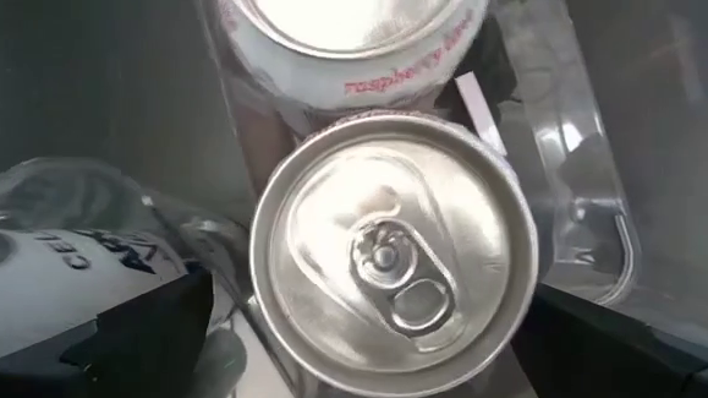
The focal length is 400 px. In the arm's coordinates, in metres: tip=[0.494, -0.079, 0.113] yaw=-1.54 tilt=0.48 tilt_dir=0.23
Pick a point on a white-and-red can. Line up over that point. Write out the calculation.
White-and-red can: pixel (393, 255)
Spot straight below the gripper: (357, 294)
Error right in the image ≈ 0.008 m
Error up in the image ≈ 0.010 m
Image right, in the arm's axes = (cos(yaw), sin(yaw)) = (cos(-1.54), sin(-1.54)) = (0.031, -1.000)
Image up, in the arm's axes = (-sin(yaw), cos(yaw)) = (1.000, 0.031)
Move = error right × image right + error up × image up = 0.008 × (0.031, -1.000) + 0.010 × (1.000, 0.031) = (0.010, -0.008) m
Target = tip + move = (0.494, -0.079) + (0.010, -0.008) = (0.504, -0.087) m
Distance to move = √(0.010² + (-0.008)²) = 0.013 m
Lined up to begin with (within 0.02 m)? 0.013 < 0.02, so yes
